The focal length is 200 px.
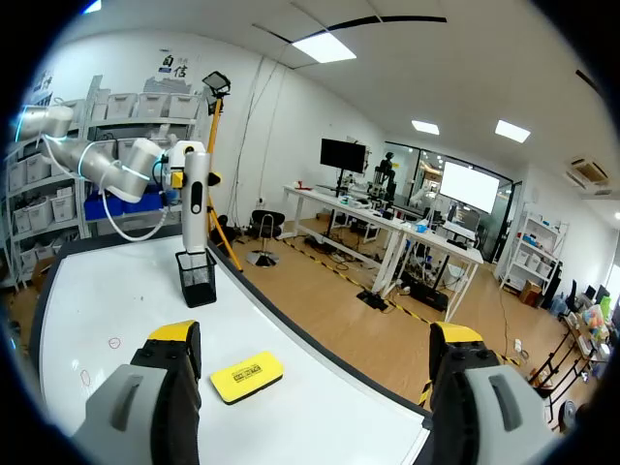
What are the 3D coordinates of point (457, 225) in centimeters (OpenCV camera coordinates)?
(145.2, -12.2, 171.3)

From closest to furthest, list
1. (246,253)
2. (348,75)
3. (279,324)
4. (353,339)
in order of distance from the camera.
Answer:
1. (279,324)
2. (353,339)
3. (246,253)
4. (348,75)

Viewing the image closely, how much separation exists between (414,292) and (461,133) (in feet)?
12.256

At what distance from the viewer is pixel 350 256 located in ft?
9.057

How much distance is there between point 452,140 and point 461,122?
1366 millimetres

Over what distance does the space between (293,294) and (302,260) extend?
0.700 m

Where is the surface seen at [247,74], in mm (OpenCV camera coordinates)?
(-929, -2241, 2027)

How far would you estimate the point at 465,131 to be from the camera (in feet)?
9.758

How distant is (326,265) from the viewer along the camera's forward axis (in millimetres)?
2373

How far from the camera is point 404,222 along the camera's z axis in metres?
1.901

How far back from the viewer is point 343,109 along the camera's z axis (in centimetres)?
367.6

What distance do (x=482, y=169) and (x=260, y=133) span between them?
17.873 ft

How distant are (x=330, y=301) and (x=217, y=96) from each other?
6.885 ft

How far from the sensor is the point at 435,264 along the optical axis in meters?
2.879

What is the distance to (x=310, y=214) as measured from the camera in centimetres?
415.5

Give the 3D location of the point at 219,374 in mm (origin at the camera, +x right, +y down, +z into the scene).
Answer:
(-138, 197, 221)

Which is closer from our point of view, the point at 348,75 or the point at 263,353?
the point at 263,353

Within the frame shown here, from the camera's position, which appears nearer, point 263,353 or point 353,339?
point 263,353

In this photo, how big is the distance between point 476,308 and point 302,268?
228.6cm

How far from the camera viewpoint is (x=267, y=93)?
7.864ft

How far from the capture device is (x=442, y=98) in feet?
7.275

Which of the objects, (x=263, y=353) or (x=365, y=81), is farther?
(x=365, y=81)

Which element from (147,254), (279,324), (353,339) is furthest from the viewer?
(353,339)
